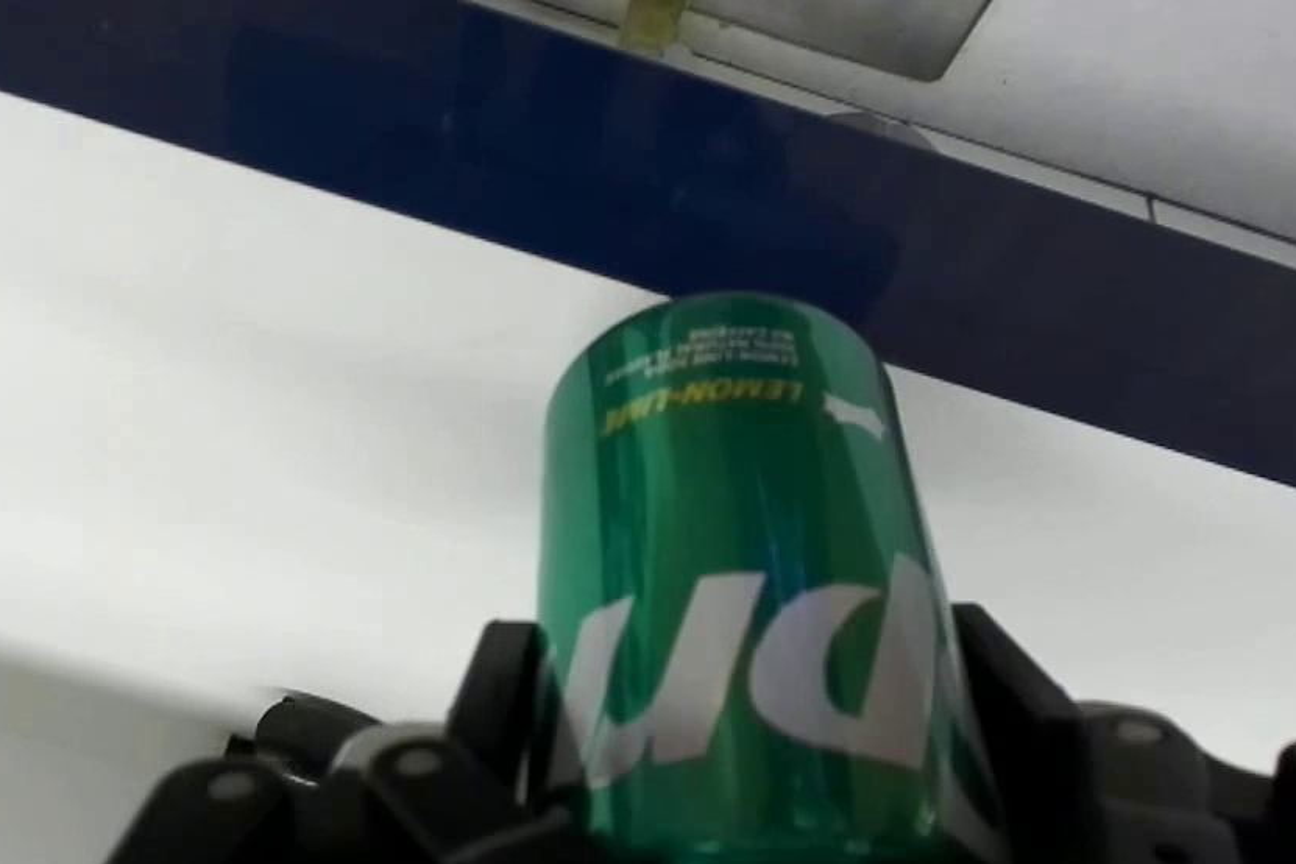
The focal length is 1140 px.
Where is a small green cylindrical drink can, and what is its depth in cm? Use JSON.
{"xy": [774, 769], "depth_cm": 12.1}
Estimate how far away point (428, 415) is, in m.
0.257
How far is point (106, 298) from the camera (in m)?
0.244
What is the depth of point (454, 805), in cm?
10.9
